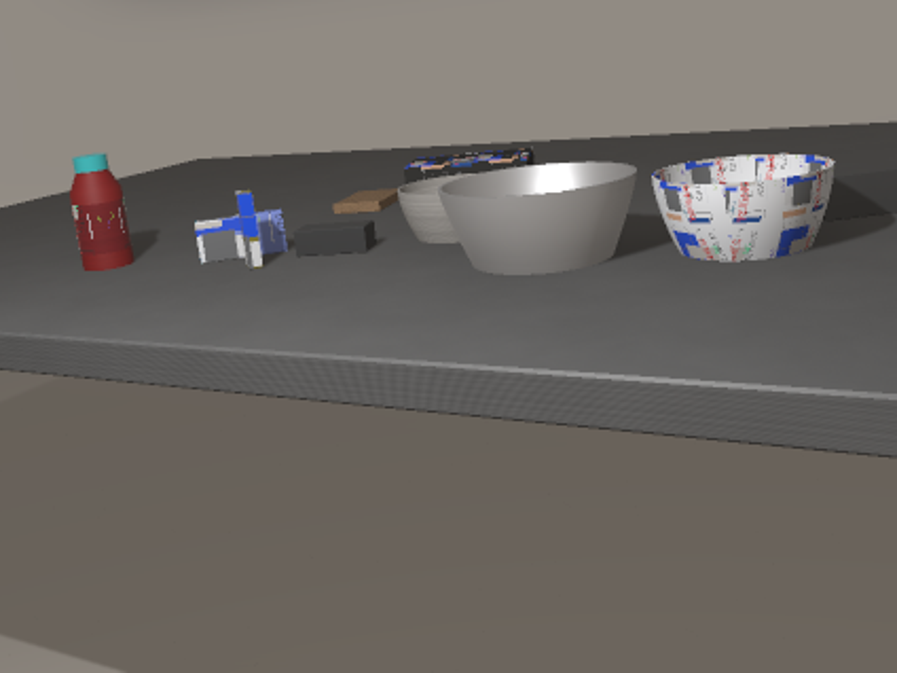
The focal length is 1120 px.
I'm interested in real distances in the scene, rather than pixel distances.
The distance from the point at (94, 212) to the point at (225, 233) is 12.1 centimetres.
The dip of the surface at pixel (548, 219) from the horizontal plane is 72 deg.
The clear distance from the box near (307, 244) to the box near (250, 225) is 3.2 centimetres.
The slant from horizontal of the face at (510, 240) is 70 deg.
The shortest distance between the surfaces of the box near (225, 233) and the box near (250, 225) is 4.0 centimetres.
